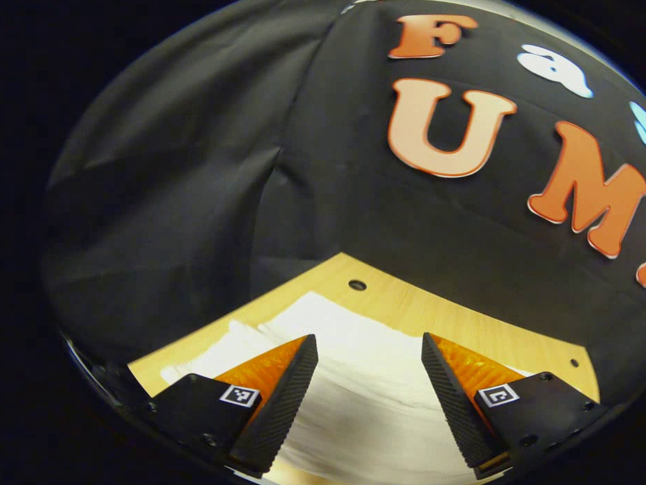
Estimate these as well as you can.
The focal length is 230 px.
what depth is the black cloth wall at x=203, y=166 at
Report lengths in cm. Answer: approx. 49.9 centimeters
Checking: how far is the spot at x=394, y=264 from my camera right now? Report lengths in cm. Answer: approx. 65.0 centimeters
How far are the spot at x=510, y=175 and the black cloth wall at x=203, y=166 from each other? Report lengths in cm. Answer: approx. 77.3 centimeters
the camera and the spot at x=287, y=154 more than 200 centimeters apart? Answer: no
